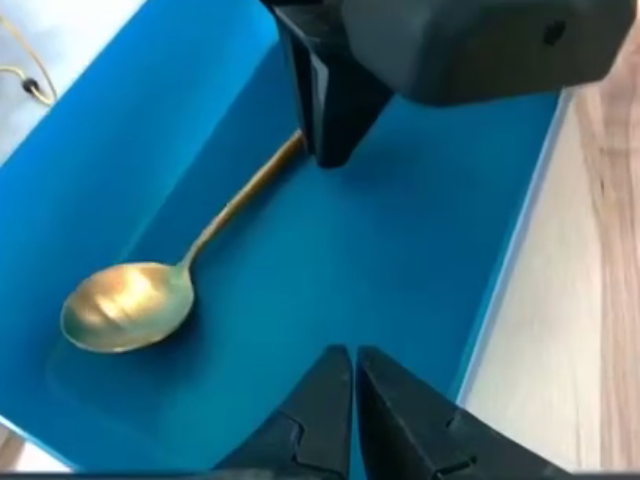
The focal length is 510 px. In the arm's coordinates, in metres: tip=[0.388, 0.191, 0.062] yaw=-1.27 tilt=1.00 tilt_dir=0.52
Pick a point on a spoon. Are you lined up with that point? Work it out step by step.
Spoon: pixel (129, 304)
Going straight down, the gripper lands at: (407, 453)
Offset right in the image ≈ -0.101 m
Offset up in the image ≈ 0.063 m
Image right, in the arm's axes = (cos(yaw), sin(yaw)) = (cos(-1.27), sin(-1.27)) = (0.296, -0.955)
Image up, in the arm's axes = (-sin(yaw), cos(yaw)) = (0.955, 0.296)
Move = offset right · image right + offset up · image up = -0.101 · (0.296, -0.955) + 0.063 · (0.955, 0.296) = (0.030, 0.115) m
Target = tip + move = (0.388, 0.191) + (0.030, 0.115) = (0.418, 0.306) m
Distance to move = √(0.030² + 0.115²) = 0.119 m
Lined up (within 0.02 m)? 0.119 ≥ 0.02, so no
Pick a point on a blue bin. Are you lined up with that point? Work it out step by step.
Blue bin: pixel (359, 258)
Going straight down, the gripper lands at: (407, 453)
Offset right in the image ≈ -0.010 m
Offset up in the image ≈ 0.077 m
Image right, in the arm's axes = (cos(yaw), sin(yaw)) = (cos(-1.27), sin(-1.27)) = (0.296, -0.955)
Image up, in the arm's axes = (-sin(yaw), cos(yaw)) = (0.955, 0.296)
Move = offset right · image right + offset up · image up = -0.010 · (0.296, -0.955) + 0.077 · (0.955, 0.296) = (0.071, 0.032) m
Target = tip + move = (0.388, 0.191) + (0.071, 0.032) = (0.459, 0.223) m
Distance to move = √(0.071² + 0.032²) = 0.078 m
Lined up (within 0.02 m)? 0.078 ≥ 0.02, so no
